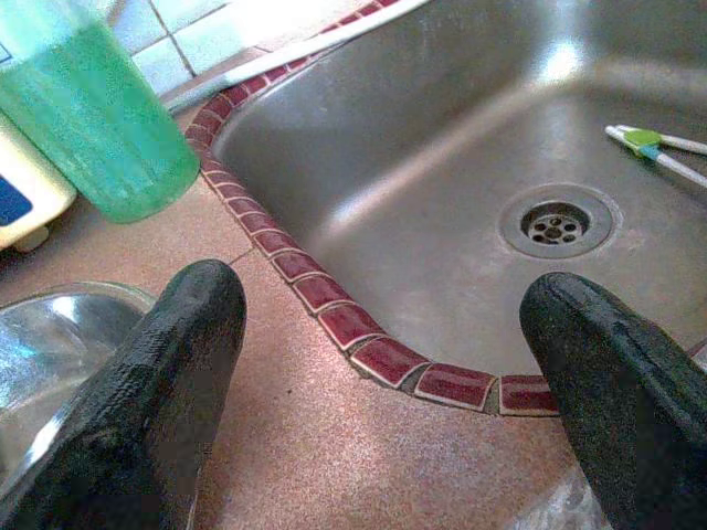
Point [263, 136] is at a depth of 0.339 m.
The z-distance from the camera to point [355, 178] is 0.409 m.
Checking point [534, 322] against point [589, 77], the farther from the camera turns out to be point [589, 77].
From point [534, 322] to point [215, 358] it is 0.068 m.
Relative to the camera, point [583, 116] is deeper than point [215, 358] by 0.344 m.
